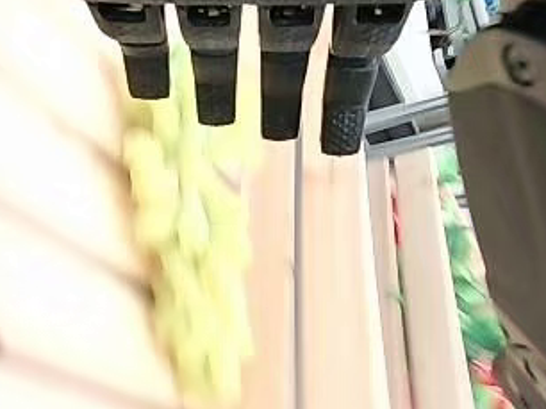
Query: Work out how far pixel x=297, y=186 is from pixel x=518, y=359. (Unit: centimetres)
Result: 38.2 cm
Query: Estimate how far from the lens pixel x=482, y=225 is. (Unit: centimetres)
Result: 8.2 cm
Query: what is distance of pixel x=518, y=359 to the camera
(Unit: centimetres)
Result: 9.2 cm
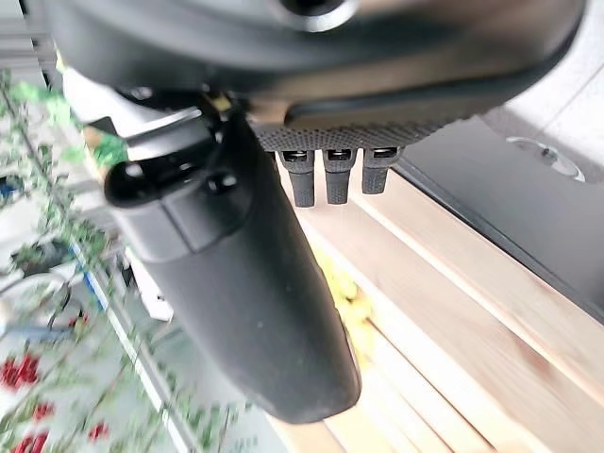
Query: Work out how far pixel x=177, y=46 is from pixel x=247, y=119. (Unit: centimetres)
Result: 1.9 cm
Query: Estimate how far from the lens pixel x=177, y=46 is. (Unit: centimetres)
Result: 4.0 cm
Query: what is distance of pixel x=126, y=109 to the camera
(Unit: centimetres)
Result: 5.0 cm
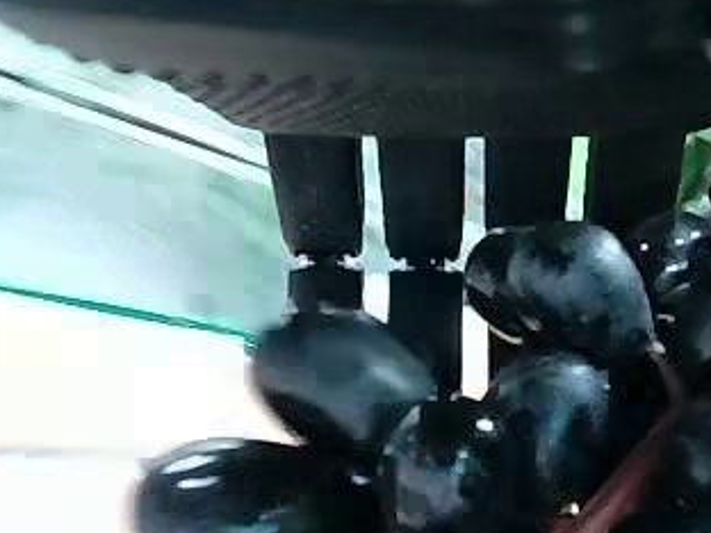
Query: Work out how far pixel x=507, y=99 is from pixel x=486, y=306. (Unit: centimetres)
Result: 4.2 cm
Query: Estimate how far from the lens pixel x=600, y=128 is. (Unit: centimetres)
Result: 7.8 cm
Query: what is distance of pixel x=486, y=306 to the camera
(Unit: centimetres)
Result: 10.6 cm
